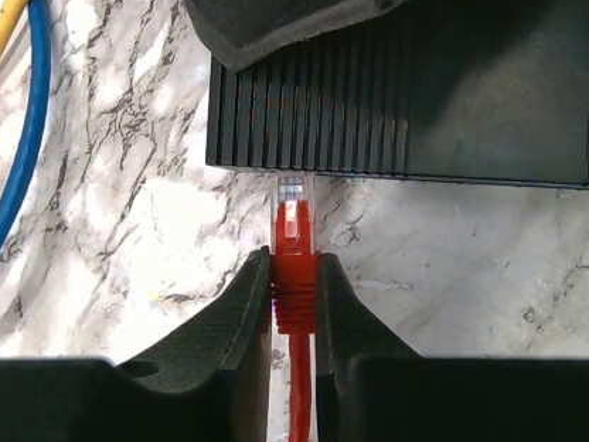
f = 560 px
> Is the spot at pixel column 84, row 216 nearer the camera than the spot at pixel column 290, row 101 is?
No.
> Distance between the spot at pixel column 189, row 85 and the spot at pixel column 290, row 101 please
About 49 mm.
> Which is closer: the spot at pixel column 224, row 431, the spot at pixel column 41, row 101?
The spot at pixel column 224, row 431.
> Determine whether the spot at pixel column 189, row 85 is located at a distance greater than 300 mm from the camera.
No.
> Is the spot at pixel column 172, row 48 in excess of 90 mm from the lens?
Yes.
> What's the distance to the spot at pixel column 152, row 74 from the camera position?
About 177 mm.
> What's the distance between the spot at pixel column 84, row 216 and the spot at pixel column 224, row 431?
About 138 mm.
> In three-dimensional space, how far apart are the spot at pixel column 172, row 48 and the spot at pixel column 152, row 74?
About 10 mm.
